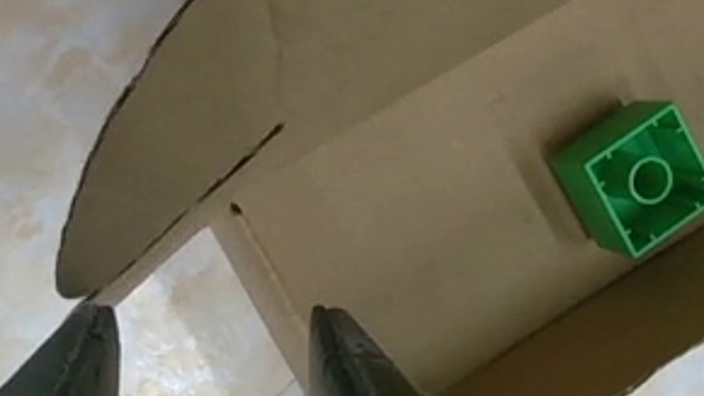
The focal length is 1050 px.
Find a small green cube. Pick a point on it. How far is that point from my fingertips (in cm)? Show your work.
Where the fingertips would meet: pixel (211, 336), depth ~ 14.9 cm
Small green cube: pixel (634, 173), depth ~ 29.9 cm
Forward = object depth - fingertip depth = 29.9 - 14.9 = 15.0 cm
Right of the fingertips ~ 12.1 cm
Down from the fingertips ~ -2.7 cm
Distance = sqrt(forward**2 + right**2 + down**2) = sqrt(15.0**2 + 12.1**2 + (-2.7)**2) = 19.5 cm
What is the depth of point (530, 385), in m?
0.291
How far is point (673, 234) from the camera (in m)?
0.315
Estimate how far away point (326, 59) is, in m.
0.132
